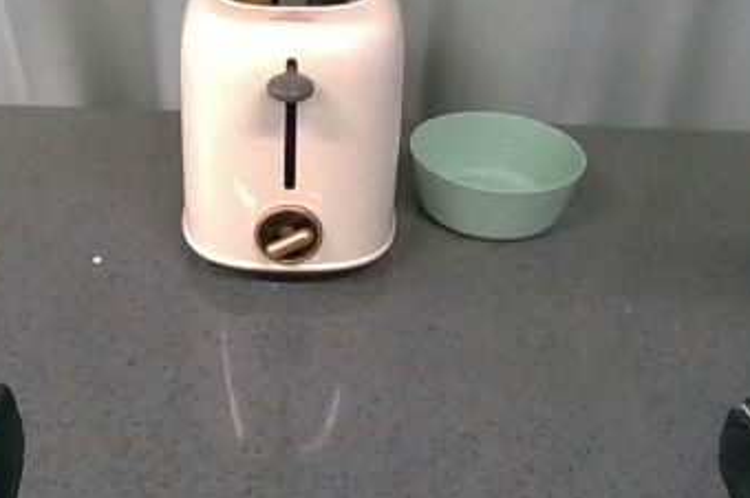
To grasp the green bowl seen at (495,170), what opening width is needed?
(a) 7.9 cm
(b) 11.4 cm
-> (b)
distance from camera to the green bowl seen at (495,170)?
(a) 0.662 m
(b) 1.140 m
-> (a)
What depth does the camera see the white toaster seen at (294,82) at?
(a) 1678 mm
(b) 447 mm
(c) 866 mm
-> (b)
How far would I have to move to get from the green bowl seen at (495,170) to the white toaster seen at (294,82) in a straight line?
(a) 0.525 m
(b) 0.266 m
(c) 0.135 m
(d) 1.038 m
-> (b)
